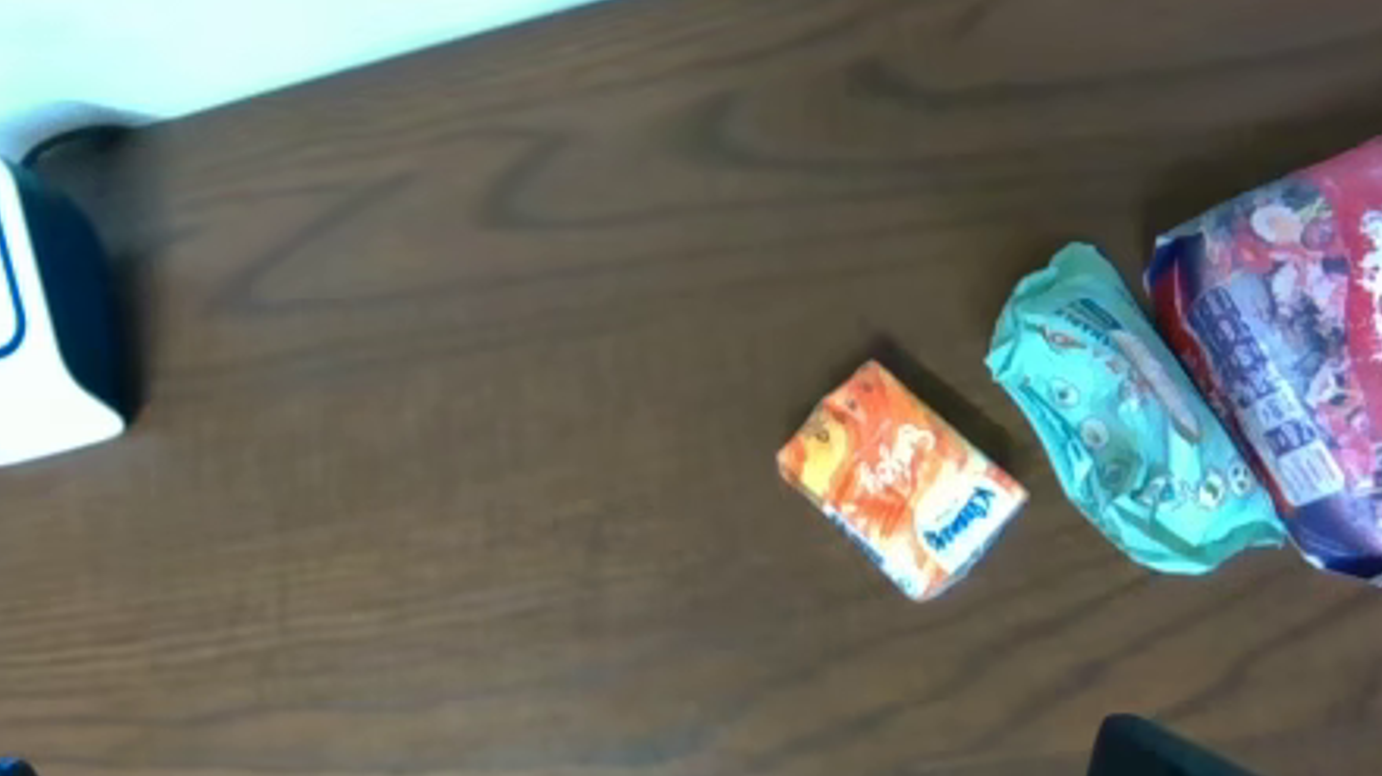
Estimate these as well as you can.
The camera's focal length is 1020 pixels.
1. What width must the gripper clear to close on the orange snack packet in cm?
Maybe 5 cm.
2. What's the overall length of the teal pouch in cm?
11 cm, roughly.
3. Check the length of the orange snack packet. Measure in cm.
I make the orange snack packet about 8 cm.
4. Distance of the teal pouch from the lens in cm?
Somewhere near 33 cm.
